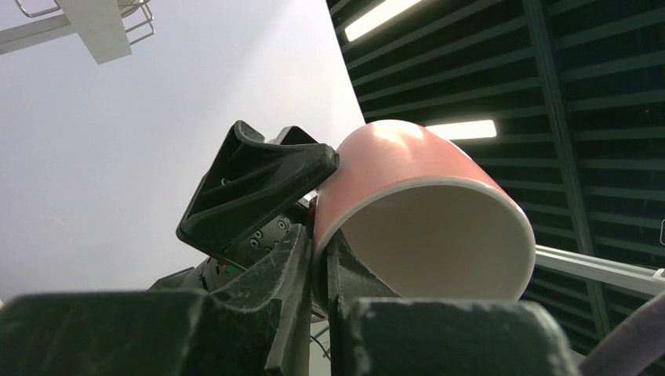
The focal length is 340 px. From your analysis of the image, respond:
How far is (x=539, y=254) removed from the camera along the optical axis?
0.69 m

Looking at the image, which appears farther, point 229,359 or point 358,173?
point 358,173

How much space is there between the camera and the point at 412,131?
0.15 metres

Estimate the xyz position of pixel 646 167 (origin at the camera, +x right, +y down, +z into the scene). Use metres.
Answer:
(1.532, -0.121, 1.626)

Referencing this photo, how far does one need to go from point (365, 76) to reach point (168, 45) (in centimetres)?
224.3

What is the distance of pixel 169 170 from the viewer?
74.2 cm

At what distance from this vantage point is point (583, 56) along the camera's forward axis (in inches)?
62.61

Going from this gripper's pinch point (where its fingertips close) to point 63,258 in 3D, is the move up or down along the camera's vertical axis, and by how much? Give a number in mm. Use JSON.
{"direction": "down", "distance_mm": 115}

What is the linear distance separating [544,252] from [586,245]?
1.75 m

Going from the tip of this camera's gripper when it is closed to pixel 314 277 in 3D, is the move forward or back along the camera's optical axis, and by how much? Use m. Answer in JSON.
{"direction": "back", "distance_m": 0.028}

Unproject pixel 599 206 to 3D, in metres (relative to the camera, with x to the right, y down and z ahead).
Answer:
(1.560, 0.082, 1.945)

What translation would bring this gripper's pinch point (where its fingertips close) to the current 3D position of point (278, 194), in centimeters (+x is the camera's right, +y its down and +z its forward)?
(-1.8, -1.6, 0.1)

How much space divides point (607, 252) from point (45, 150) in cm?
262.6

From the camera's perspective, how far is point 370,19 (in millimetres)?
2494

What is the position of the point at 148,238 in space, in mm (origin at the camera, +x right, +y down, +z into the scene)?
(-395, 100, 731)

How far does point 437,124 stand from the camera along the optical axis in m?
2.42

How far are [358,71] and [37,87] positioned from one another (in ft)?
8.10

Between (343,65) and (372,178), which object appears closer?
(372,178)

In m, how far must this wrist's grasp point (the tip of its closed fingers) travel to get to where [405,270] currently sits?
0.06

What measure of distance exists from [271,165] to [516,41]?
2056mm

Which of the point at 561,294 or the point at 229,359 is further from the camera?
the point at 561,294

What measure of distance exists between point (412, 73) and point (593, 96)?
1.11 m

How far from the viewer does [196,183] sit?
768 millimetres

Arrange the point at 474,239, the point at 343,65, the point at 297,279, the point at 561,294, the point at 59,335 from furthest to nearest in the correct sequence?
the point at 561,294
the point at 343,65
the point at 474,239
the point at 297,279
the point at 59,335

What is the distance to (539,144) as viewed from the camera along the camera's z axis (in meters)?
2.01

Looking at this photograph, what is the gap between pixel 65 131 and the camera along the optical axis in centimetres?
65.3

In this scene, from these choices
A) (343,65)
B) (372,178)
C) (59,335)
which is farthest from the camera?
(343,65)
